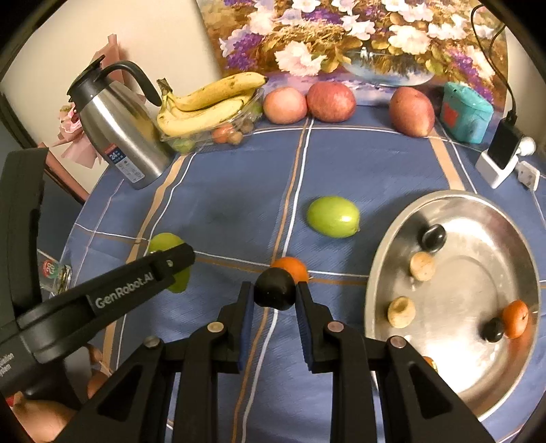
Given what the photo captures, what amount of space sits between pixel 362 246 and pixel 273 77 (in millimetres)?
327

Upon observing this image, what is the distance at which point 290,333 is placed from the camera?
168 mm

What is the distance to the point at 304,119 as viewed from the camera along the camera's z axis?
0.310 m

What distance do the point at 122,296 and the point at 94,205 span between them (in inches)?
21.57

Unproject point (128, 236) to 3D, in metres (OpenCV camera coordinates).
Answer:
(-0.242, 0.004, 0.292)

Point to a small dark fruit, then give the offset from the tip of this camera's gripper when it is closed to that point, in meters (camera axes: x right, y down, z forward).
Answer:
(274, 292), offset (0.000, -0.003, -0.013)

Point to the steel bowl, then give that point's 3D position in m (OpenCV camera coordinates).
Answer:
[382, 272], at (0.085, 0.030, 0.145)

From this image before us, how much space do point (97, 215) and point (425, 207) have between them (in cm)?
60.1

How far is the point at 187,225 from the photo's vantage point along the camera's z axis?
26.0cm

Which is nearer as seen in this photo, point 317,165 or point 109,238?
point 317,165

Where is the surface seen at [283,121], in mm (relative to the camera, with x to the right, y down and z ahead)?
(18, -182, 301)

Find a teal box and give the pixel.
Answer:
(468, 112)

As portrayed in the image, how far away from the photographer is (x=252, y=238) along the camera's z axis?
0.224 meters

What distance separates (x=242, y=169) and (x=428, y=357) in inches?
12.07

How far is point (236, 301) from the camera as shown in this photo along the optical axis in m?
0.195

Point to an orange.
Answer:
(290, 268)

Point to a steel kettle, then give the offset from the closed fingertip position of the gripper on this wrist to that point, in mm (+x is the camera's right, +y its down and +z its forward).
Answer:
(119, 125), offset (-257, -218, 116)

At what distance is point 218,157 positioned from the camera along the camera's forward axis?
313mm

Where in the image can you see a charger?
[498,157]

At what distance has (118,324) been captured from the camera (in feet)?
0.710

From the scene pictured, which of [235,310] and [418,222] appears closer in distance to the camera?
[235,310]

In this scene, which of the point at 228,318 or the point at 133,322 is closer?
the point at 228,318

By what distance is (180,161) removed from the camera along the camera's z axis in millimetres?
344
